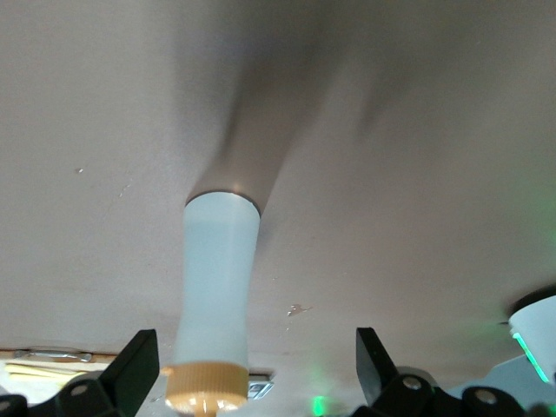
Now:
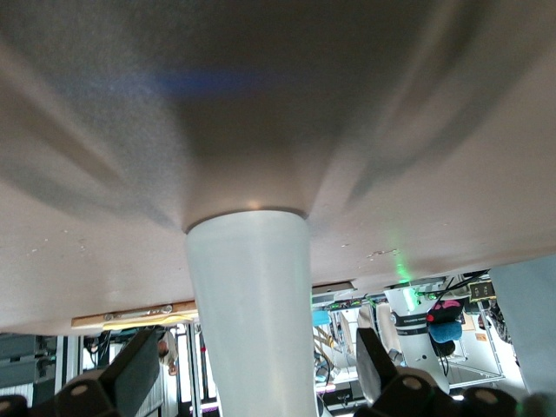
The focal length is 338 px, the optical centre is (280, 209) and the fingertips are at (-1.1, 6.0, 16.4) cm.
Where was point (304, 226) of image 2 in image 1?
[258, 221]
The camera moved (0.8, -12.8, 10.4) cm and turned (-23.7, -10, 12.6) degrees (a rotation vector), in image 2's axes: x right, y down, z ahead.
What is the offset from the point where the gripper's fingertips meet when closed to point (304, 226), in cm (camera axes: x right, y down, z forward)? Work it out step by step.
Match in image 1: (258, 221)
Lens distortion: small
Without the rotation = (258, 221) rotated by (23.7, 10, -12.6) degrees = (305, 73)
Disparity in y = 73 - 226 = -153 px
Pixels from centre = 73 - 209 = -136 px
Depth = (focal length * move down - pixels from centre * move ahead) / disparity = (338 * (-12.8) - (-136) * 10.4) / (-153) = (-4326.4 - (-1414.4)) / (-153) = -2912 / (-153) = 19.0 cm
Right of the camera = (x - centre x) * depth / focal length = (304 - 280) * 19.0 / 338 = 1.3 cm
Down from the camera = (y - centre y) * depth / focal length = (226 - 209) * 19.0 / 338 = 1.0 cm
From the fingertips = (right, down, depth) - fingertips = (1.3, 1.0, 19.0) - (-1.1, 6.0, 16.4) = (2.4, -5.0, 2.6) cm
Between the fingers? no
